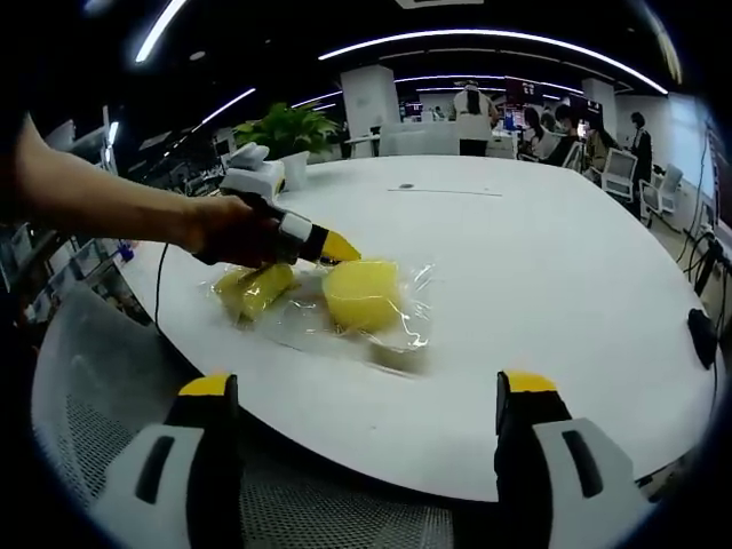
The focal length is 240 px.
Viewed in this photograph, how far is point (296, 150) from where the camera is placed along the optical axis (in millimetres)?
718

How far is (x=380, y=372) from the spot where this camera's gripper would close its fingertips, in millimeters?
68

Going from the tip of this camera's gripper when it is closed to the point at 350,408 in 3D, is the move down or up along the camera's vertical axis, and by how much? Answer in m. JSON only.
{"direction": "down", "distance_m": 0.050}

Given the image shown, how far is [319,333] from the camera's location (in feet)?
0.776

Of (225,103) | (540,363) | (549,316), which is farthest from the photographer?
(225,103)

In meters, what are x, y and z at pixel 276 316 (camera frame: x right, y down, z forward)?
(-0.107, 0.052, 0.267)

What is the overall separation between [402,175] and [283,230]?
1.922ft

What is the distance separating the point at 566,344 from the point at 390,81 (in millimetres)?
5883

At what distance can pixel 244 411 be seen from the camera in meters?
0.169

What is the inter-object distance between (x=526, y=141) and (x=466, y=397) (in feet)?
9.284

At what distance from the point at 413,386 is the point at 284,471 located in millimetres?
127

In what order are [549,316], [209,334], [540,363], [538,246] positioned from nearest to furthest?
[540,363], [549,316], [209,334], [538,246]

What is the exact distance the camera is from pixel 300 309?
27.1 centimetres

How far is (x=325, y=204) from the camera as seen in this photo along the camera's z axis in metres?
0.580

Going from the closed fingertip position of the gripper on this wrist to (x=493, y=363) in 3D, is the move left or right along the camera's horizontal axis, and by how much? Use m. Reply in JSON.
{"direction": "right", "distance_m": 0.095}

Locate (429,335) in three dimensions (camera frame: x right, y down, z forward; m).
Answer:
(0.057, 0.059, 0.212)

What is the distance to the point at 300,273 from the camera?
33.4cm

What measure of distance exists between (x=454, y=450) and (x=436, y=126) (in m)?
1.284

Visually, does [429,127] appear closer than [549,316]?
No

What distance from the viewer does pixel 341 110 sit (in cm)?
469.4

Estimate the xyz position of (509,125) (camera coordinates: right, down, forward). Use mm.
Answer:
(2601, -2690, 3237)

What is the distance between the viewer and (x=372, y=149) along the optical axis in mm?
4018

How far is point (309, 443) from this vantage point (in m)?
0.142

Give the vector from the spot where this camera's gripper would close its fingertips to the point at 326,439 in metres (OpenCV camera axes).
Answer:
(-0.041, 0.068, 0.017)

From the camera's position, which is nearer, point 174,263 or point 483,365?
point 483,365

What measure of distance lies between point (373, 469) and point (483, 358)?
12.6 cm
